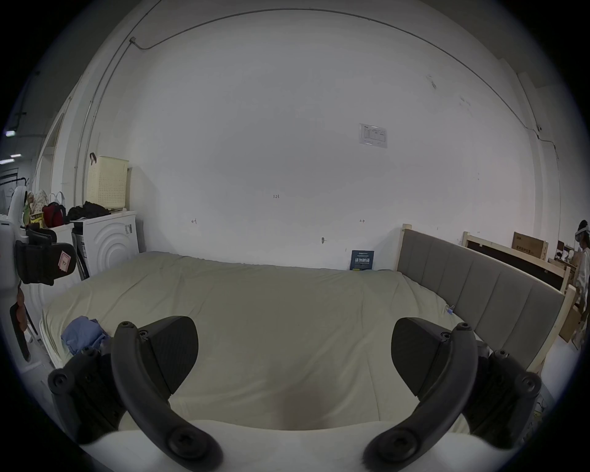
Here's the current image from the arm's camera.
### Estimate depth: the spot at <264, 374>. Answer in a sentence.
It's 35.9 cm away.

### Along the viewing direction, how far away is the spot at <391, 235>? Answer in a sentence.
It's 119.1 cm away.

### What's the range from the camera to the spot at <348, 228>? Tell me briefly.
Close to 119.4 cm.

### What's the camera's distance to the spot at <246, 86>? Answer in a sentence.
I'd estimate 98.8 cm.

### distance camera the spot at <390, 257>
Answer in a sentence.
It's about 122.2 cm away.

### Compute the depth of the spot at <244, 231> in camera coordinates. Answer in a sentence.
Its depth is about 120.6 cm.

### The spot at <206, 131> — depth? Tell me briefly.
Somewhere near 106.7 cm.

